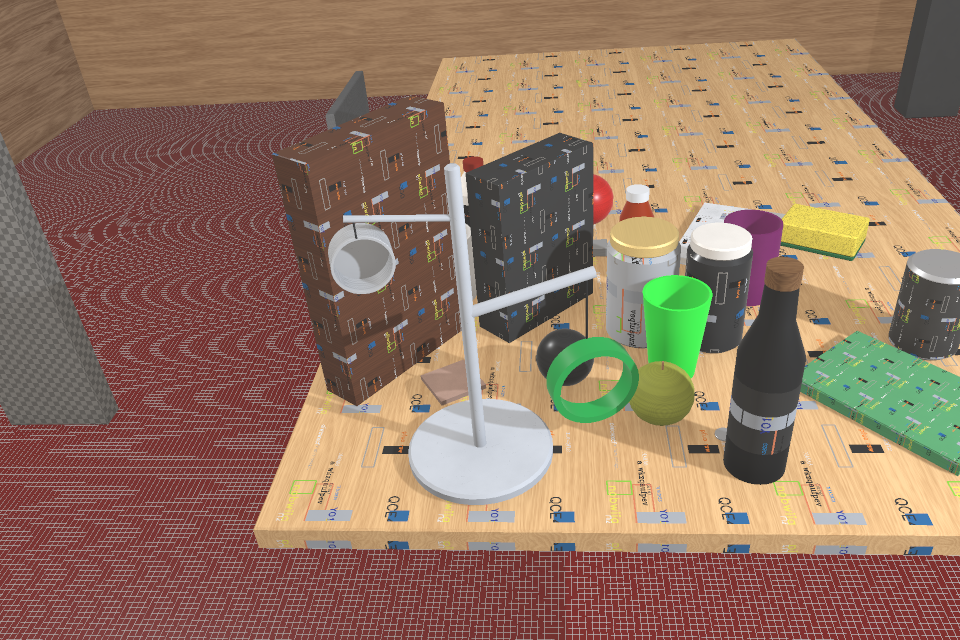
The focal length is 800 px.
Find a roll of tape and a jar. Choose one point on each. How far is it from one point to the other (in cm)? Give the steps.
Roll of tape: pixel (604, 403), depth ≈ 83.4 cm
Jar: pixel (725, 278), depth ≈ 89.5 cm
Difference in the image plane ≈ 19.8 cm
Depth difference = 89.5 - 83.4 = 6.1 cm
Distance = √(difference in the image plane² + depth difference²) = √(19.8² + 6.1²) = 20.7 cm
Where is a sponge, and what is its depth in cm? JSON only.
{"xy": [824, 231], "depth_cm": 111.2}
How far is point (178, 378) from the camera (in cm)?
242.9
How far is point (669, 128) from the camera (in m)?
1.574
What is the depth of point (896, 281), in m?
1.060
